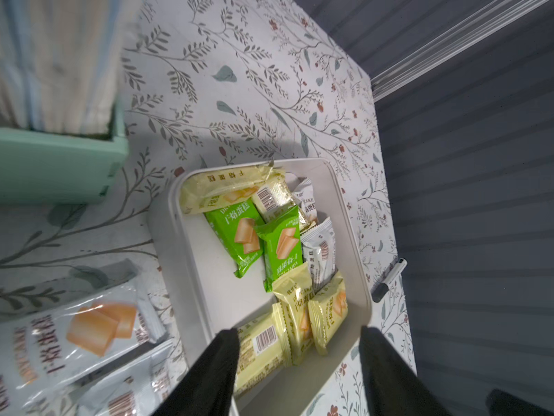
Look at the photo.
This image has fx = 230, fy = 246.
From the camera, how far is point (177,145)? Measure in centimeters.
The depth is 22 cm.
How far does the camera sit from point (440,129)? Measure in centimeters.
It's about 48 cm away.
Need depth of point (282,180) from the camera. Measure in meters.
Roughly 0.24 m from the viewpoint.
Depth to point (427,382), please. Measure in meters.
Close to 0.46 m.
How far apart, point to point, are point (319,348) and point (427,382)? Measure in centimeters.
I get 41 cm.
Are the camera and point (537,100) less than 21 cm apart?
No.
